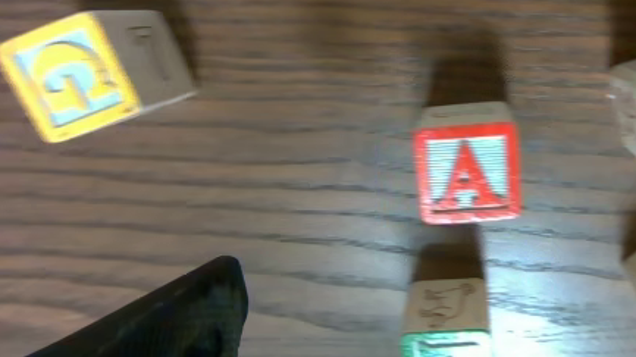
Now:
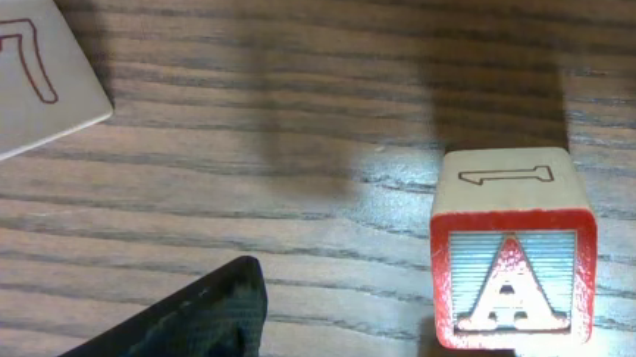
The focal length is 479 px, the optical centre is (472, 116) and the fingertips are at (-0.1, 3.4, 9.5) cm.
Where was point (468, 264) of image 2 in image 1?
[439, 164]
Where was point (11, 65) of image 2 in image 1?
[146, 53]
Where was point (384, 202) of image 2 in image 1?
[383, 147]
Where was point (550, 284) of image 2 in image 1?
[491, 175]
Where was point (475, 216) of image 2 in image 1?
[440, 130]
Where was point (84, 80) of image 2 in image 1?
[181, 68]
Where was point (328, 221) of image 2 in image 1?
[344, 163]
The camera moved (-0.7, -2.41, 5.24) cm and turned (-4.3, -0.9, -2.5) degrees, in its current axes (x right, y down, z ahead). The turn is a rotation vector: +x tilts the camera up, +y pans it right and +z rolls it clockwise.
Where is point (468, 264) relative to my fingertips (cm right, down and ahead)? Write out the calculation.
In image 1: (439, 164)
Lens distortion: small
Corrected for the turn = (439, 164) rotated by (4.3, 0.9, 2.5) degrees = (445, 127)
Disparity in y = 127 - 264 = -137 px
Pixels from centre = 127 - 116 = 11 px
Depth = (focal length × move down - pixels from centre × move ahead) / disparity = (479 × (-2.41) - 11 × 5.24) / (-137) = (-1154.39 - 57.64) / (-137) = -1212.03 / (-137) = 8.8 cm
Right of the camera = (x - centre x) × depth / focal length = (468 - 472) × 8.8 / 479 = -0.1 cm
Down from the camera = (y - centre y) × depth / focal length = (264 - 116) × 8.8 / 479 = 2.7 cm
From the fingertips = (right, down, depth) - fingertips = (-0.1, 2.7, 8.8) - (-0.1, 3.4, 9.5) = (0.0, -0.7, -0.7) cm
Between the fingers? yes
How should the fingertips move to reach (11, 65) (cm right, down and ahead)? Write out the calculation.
In image 1: (146, 53)
Lens distortion: small
Corrected for the turn = (146, 53) rotated by (4.3, 0.9, 2.5) degrees = (156, 3)
Disparity in x = 156 - 11 = 145 px
Pixels from centre = 156 - 472 = -316 px
Depth = (focal length × move right - pixels from centre × move ahead) / disparity = (479 × (-0.7) - (-316) × 5.24) / 145 = (-335.3 - (-1655.84)) / 145 = 1320.54 / 145 = 9.1 cm
Right of the camera = (x - centre x) × depth / focal length = (11 - 472) × 9.1 / 479 = -8.8 cm
Down from the camera = (y - centre y) × depth / focal length = (65 - 116) × 9.1 / 479 = -1.0 cm
From the fingertips = (right, down, depth) - fingertips = (-8.8, -1.0, 9.1) - (-0.1, 3.4, 9.5) = (-8.7, -4.4, -0.4) cm
Between the fingers? no
